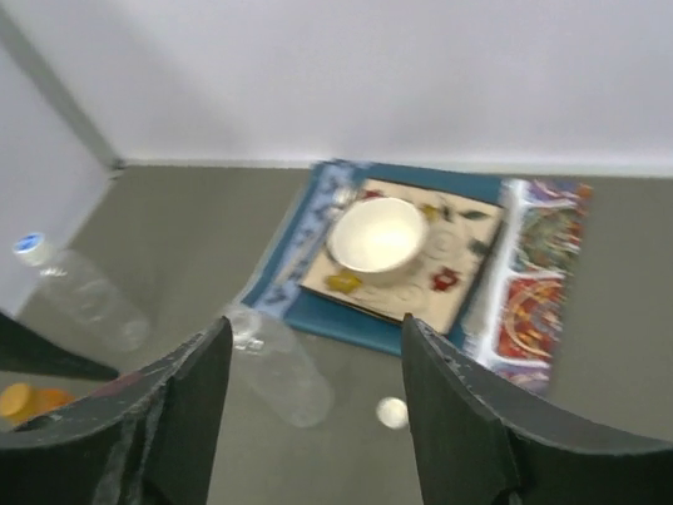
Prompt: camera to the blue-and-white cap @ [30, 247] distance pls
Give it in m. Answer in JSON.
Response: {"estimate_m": 0.535}

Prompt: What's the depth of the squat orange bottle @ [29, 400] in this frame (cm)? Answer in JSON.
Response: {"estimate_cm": 52.8}

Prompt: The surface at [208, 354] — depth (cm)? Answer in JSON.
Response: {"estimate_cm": 11.7}

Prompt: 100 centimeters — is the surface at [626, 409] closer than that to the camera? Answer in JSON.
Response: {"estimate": true}

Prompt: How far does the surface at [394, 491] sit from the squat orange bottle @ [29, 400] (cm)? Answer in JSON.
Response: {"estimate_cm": 40.6}

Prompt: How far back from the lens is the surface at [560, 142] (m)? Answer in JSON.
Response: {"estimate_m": 0.682}

